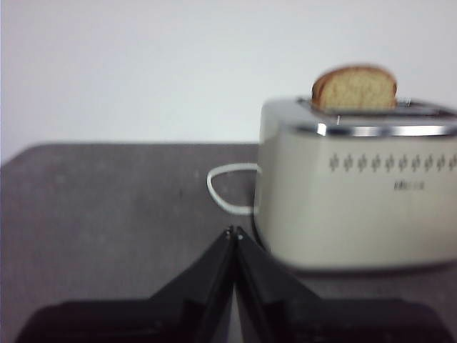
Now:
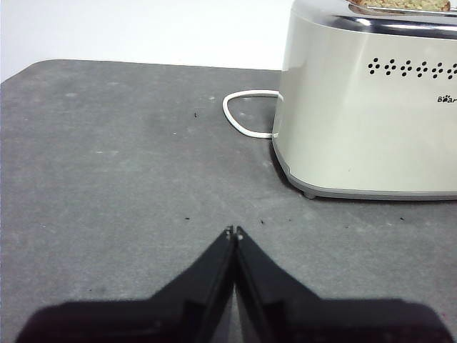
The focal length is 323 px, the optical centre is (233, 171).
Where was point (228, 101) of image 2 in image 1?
[212, 177]
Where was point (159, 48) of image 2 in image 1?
[146, 128]
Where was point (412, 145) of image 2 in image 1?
[378, 224]
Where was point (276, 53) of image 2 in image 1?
[254, 128]
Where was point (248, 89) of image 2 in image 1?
[231, 163]
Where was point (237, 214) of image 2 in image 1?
hidden
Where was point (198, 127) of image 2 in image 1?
[183, 206]
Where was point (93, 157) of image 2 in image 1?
[83, 245]
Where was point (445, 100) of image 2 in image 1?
[400, 186]
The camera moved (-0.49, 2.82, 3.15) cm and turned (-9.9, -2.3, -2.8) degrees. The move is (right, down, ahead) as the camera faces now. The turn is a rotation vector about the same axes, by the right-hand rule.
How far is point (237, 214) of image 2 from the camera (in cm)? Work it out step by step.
Same point in image 1: hidden, so can't triangulate
Depth by eye ≈ 33.0 cm
